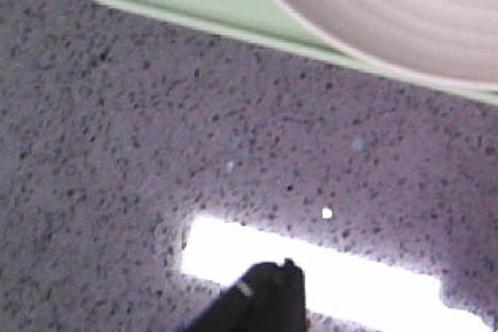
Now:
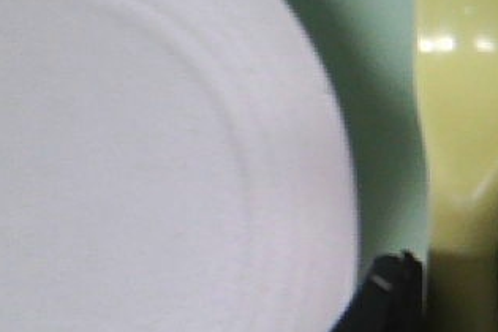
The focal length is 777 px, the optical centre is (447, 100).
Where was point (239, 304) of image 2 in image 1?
out of view
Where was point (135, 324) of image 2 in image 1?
out of view
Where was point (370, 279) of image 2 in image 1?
on the gripper
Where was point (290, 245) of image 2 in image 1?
out of view
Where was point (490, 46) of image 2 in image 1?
out of view
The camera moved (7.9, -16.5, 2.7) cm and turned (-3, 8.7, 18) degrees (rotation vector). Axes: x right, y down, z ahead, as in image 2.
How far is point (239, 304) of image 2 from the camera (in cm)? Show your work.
In image 1: out of view, so can't triangulate
Depth ≈ 23.6 cm
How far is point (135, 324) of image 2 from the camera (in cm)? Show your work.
In image 1: out of view, so can't triangulate
Depth ≈ 23.7 cm
